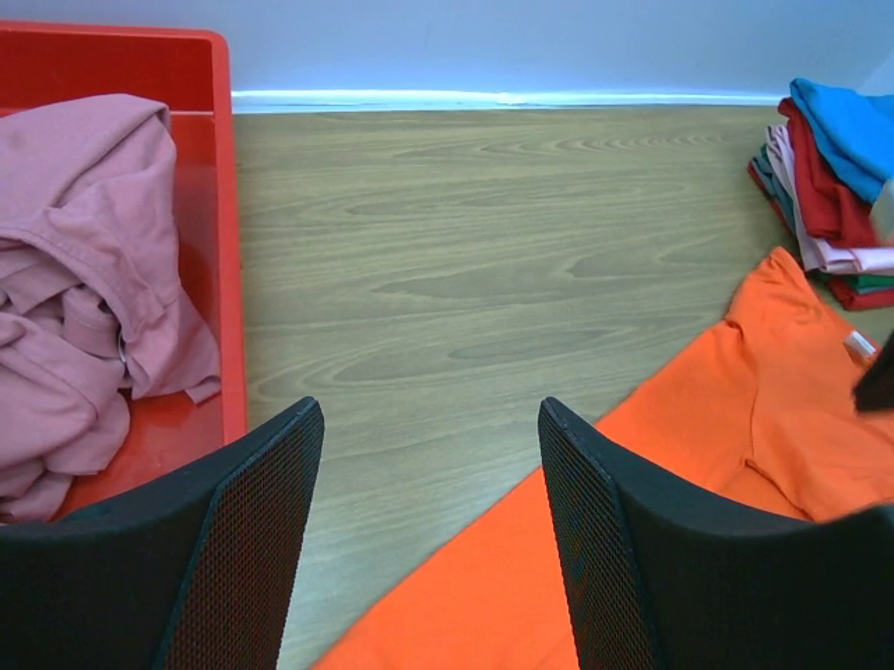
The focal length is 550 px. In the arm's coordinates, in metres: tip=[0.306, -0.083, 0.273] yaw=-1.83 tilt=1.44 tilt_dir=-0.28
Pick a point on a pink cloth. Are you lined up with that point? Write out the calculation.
Pink cloth: at (101, 320)
Going straight down, the gripper lands at: (370, 573)
Error right in the image ≈ -0.179 m
Error up in the image ≈ 0.124 m
Image right, in the arm's axes = (cos(yaw), sin(yaw)) = (cos(-1.83), sin(-1.83)) = (-0.256, -0.967)
Image up, in the arm's axes = (-sin(yaw), cos(yaw)) = (0.967, -0.256)
Move = error right × image right + error up × image up = -0.179 × (-0.256, -0.967) + 0.124 × (0.967, -0.256) = (0.166, 0.141) m
New position = tip + move = (0.306, -0.083) + (0.166, 0.141) = (0.472, 0.058) m
Length of the move = √(0.166² + 0.141²) = 0.218 m
Lined up (within 0.02 m)? 0.218 ≥ 0.02, so no
